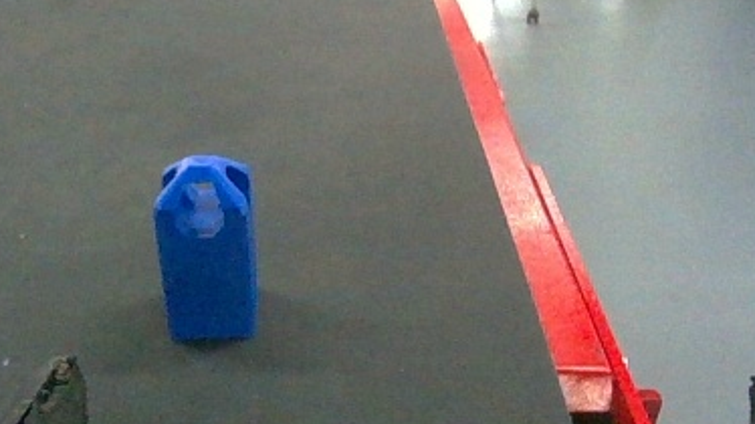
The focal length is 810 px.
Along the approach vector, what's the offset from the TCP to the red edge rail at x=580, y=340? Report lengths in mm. The red edge rail at x=580, y=340: 267 mm.
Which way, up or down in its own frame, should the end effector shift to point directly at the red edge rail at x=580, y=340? To aim directly at the red edge rail at x=580, y=340, the end effector must shift, in its own frame, down.
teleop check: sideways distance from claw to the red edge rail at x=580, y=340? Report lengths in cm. Roughly 11.8 cm to the right for the red edge rail at x=580, y=340.
